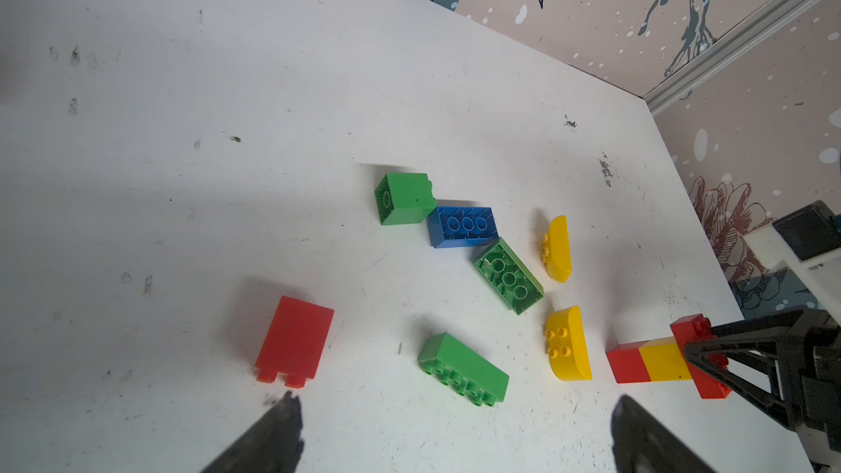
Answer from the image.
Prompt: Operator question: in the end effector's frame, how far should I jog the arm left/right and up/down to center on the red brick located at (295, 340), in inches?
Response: left by 3.6 inches, down by 1.9 inches

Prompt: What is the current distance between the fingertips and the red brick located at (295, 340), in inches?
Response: 5.0 inches

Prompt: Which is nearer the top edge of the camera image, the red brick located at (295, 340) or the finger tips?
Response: the red brick located at (295, 340)

